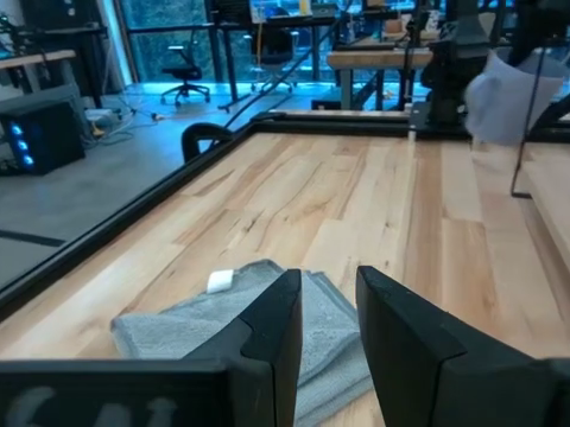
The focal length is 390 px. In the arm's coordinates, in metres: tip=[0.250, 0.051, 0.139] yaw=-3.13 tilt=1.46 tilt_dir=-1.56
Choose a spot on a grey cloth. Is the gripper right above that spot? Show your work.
Grey cloth: at (162, 336)
Going straight down, the gripper lands: below the image
Gap right in the image ≈ -0.110 m
Gap up in the image ≈ 0.119 m
Image right, in the arm's axes = (cos(yaw), sin(yaw)) = (cos(-3.13), sin(-3.13)) = (-1.000, -0.012)
Image up, in the arm's axes = (-sin(yaw), cos(yaw)) = (0.012, -1.000)
Move = gap right · image right + gap up · image up = -0.110 · (-1.000, -0.012) + 0.119 · (0.012, -1.000) = (0.111, -0.118) m
New position = tip + move = (0.250, 0.051) + (0.111, -0.118) = (0.361, -0.067) m
Distance to move = √(0.111² + (-0.118)²) = 0.162 m
Lined up (within 0.02 m)? 0.162 ≥ 0.02, so no
